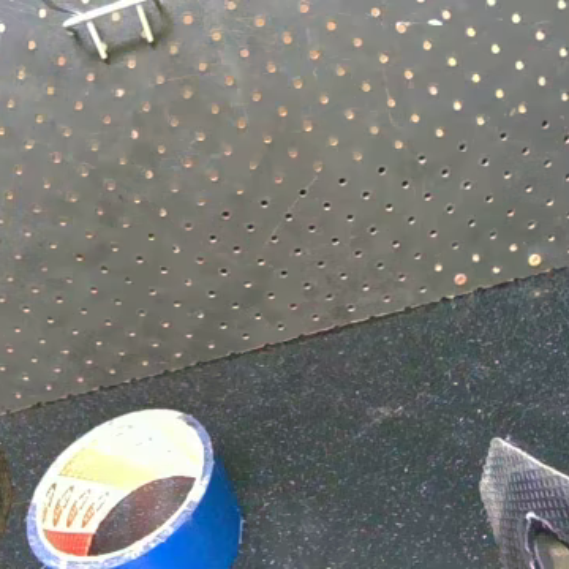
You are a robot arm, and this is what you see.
Where is the tape located at (131, 506) left-right relative to the gripper fingers, and how far? Reply in plain English.
I need to move sideways to line up with the tape located at (131, 506), and the move is 67 mm left.
For the tape located at (131, 506), give the up-or-down offset from the gripper's boresight in the wrist image. Reply in plain English.
Aligning the fingers with the tape located at (131, 506), as seen in the wrist camera, takes a vertical move of 170 mm down.
Along the approach vector, what's the offset from the TCP to the tape located at (131, 506)? Reply in plain English.
Along where the gripper points, the separation between its tips and the tape located at (131, 506) is 122 mm.
